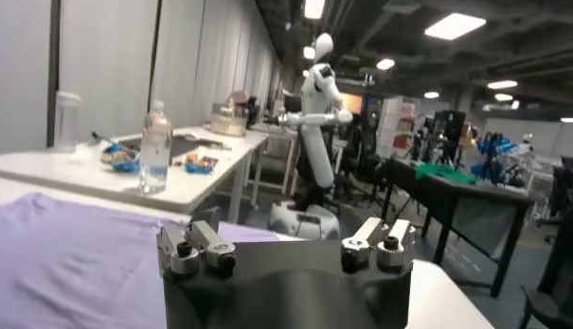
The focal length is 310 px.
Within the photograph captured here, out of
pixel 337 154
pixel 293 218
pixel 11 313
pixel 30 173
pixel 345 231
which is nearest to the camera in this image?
pixel 11 313

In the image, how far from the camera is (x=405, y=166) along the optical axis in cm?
271.3

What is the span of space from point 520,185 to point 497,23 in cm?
302.4

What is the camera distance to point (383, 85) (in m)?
7.296

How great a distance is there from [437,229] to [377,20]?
488.0 centimetres

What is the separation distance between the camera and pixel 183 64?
3750 millimetres

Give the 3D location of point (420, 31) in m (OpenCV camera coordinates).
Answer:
(2.879, -2.848, 6.681)

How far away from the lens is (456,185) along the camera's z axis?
2069 mm

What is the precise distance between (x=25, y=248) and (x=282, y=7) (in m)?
7.290

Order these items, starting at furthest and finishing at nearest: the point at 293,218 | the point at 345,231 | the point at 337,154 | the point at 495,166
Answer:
the point at 495,166
the point at 337,154
the point at 345,231
the point at 293,218

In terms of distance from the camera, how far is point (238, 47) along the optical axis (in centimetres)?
606.4

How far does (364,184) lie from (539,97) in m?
4.984

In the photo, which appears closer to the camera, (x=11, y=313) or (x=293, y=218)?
(x=11, y=313)

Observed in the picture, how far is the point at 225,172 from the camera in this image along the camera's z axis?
121.5 centimetres

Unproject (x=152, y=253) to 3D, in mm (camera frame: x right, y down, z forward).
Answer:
(-224, 149, 521)

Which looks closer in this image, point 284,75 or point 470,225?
point 470,225

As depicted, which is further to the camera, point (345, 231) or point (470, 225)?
point (345, 231)

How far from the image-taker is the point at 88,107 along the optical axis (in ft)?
7.505

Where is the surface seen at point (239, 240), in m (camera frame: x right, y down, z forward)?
(-0.095, 0.152, 0.626)

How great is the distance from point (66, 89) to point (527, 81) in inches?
313.54

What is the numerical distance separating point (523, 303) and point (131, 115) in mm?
3458

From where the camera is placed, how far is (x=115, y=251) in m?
0.511

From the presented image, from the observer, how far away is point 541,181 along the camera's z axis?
540.5 centimetres
